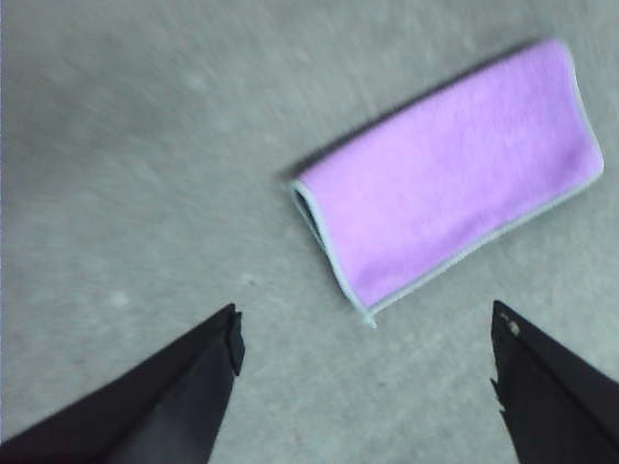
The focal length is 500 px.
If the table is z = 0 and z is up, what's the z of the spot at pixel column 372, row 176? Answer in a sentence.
Measured up from the table, the spot at pixel column 372, row 176 is at 15 millimeters.
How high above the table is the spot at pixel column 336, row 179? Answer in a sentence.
Relative to the table, the height of the spot at pixel column 336, row 179 is 20 millimeters.
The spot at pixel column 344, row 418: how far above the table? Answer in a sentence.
Relative to the table, the height of the spot at pixel column 344, row 418 is 0 millimeters.
